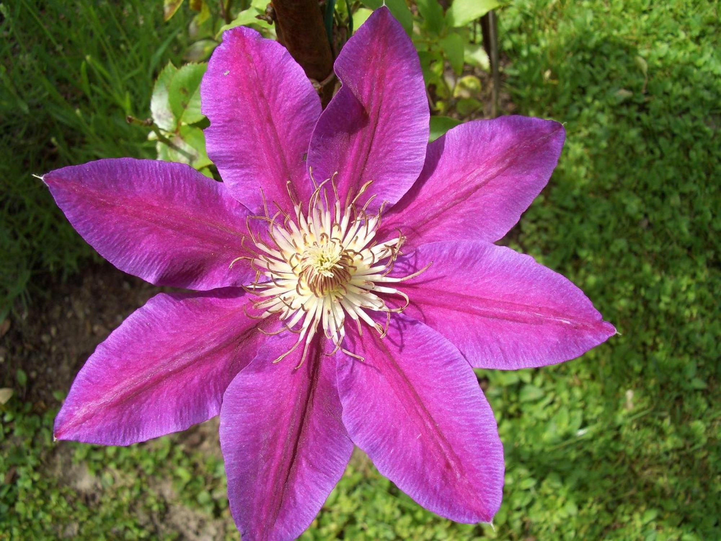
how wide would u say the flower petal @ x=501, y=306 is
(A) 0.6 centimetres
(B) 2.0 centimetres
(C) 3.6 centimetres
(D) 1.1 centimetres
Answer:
(C)
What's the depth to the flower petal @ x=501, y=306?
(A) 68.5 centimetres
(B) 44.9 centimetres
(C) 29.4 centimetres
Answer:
(C)
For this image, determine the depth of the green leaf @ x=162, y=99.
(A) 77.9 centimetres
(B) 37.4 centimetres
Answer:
(B)
